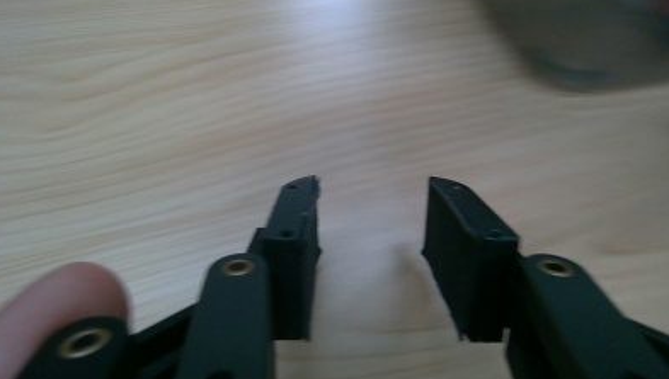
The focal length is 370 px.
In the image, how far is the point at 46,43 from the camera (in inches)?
6.39

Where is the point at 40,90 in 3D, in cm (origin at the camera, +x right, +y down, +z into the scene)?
(-11.8, -4.0, 14.9)

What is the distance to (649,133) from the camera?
0.479ft

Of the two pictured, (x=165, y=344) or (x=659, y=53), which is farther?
(x=659, y=53)

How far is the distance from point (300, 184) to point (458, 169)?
0.223 feet

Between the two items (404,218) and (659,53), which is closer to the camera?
(404,218)

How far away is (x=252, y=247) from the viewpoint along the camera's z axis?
0.08m

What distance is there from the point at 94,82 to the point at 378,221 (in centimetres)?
12.9

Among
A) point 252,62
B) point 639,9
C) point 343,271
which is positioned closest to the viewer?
point 343,271

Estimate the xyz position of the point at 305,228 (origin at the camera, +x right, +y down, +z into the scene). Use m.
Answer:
(-0.006, 0.008, 0.078)

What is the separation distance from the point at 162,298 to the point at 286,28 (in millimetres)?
127

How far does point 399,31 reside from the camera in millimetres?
172

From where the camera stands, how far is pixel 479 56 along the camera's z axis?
165mm

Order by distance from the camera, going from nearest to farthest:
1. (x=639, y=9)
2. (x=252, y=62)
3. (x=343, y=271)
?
(x=343, y=271)
(x=252, y=62)
(x=639, y=9)

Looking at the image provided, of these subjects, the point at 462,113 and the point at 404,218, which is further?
the point at 462,113

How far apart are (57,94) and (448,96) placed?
0.520 ft

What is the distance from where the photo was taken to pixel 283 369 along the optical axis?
0.332ft

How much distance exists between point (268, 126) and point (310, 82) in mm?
29

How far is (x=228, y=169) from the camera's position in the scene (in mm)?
133

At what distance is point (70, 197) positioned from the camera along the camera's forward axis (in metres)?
0.13

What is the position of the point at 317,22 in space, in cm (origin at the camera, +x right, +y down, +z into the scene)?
(-0.8, -7.9, 17.3)

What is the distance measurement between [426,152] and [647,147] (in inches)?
3.51

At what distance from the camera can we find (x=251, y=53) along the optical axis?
16.2cm
